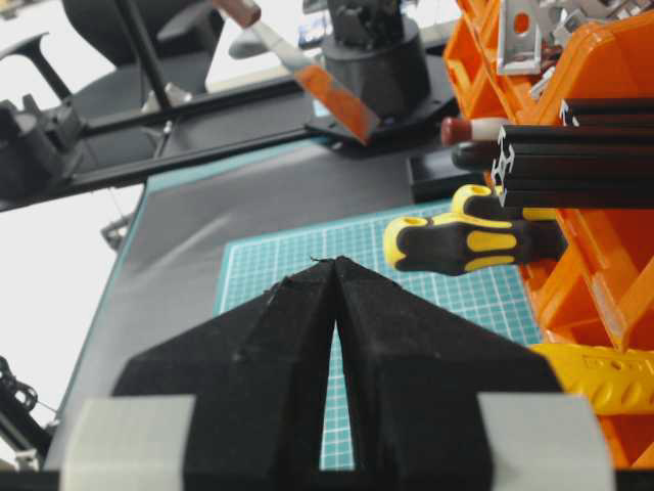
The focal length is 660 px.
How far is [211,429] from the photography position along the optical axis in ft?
0.21

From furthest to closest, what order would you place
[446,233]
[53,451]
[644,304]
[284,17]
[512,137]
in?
[284,17]
[53,451]
[446,233]
[512,137]
[644,304]

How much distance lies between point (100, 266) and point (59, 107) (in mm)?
341

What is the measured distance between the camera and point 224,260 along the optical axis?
63.7 centimetres

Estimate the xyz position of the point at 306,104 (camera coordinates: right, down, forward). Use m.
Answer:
(-0.021, -0.187, 0.827)

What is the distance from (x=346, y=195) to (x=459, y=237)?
364mm

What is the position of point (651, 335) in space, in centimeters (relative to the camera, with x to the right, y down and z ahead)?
(8.2, 2.0, 16.6)

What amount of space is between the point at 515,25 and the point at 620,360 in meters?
0.15

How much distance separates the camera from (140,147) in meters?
0.90

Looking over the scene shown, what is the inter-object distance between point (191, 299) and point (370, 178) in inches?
8.61

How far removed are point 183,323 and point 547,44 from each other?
1.322ft

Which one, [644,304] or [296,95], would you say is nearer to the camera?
[644,304]

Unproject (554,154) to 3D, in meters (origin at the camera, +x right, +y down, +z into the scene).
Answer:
(0.068, -0.029, 0.194)

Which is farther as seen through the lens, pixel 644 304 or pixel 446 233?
pixel 446 233

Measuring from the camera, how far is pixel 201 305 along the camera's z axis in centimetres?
59.8

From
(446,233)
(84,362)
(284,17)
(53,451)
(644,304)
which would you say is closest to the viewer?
(644,304)

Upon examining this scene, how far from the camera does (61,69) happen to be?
1820 mm

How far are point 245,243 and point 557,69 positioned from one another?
1.453 feet

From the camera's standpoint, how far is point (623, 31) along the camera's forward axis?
214 millimetres

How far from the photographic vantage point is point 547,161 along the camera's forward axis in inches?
7.63

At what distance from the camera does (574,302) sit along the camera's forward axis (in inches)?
11.19

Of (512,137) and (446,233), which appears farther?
(446,233)

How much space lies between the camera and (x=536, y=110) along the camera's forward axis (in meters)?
0.24
